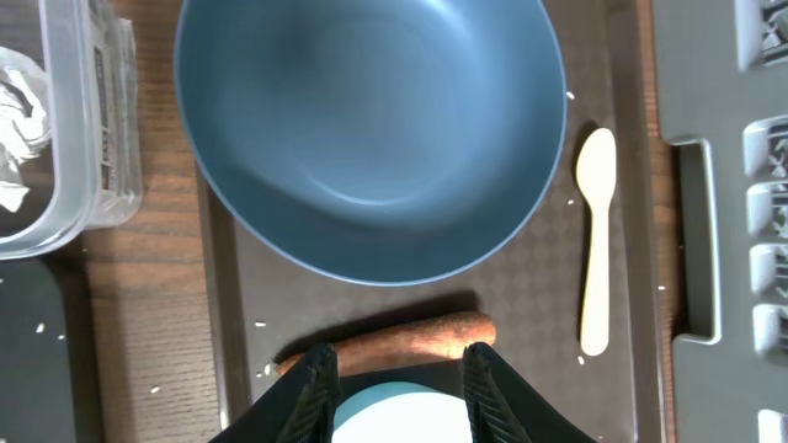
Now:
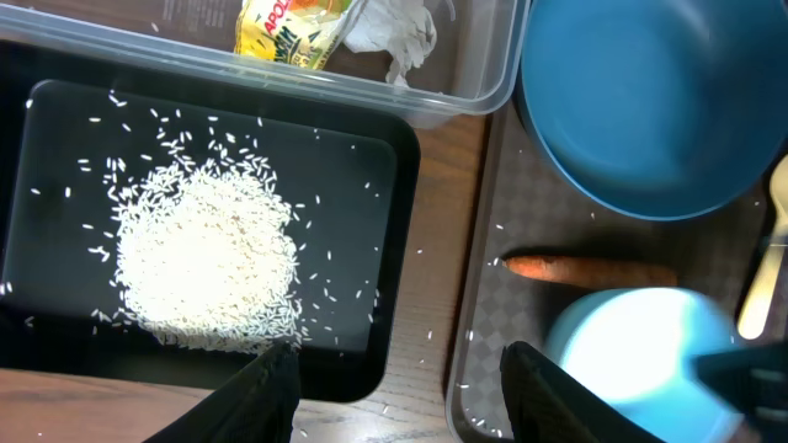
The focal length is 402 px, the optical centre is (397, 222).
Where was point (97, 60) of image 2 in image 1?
out of view
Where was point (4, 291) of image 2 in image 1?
out of view
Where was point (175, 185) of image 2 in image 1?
out of view
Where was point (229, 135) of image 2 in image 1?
out of view
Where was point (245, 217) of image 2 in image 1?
out of view
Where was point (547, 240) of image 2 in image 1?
[330, 320]
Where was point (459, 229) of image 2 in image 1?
[206, 342]
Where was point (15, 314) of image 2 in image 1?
out of view
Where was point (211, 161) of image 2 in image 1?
out of view
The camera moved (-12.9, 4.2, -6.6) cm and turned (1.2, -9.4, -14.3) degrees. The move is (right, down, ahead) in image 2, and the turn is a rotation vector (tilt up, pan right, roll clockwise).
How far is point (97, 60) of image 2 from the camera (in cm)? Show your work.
Same point in image 1: out of view, so can't triangulate
Depth by eye ≈ 23.8 cm
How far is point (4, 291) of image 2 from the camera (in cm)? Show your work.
Same point in image 1: out of view, so can't triangulate
Depth by eye ≈ 26.3 cm
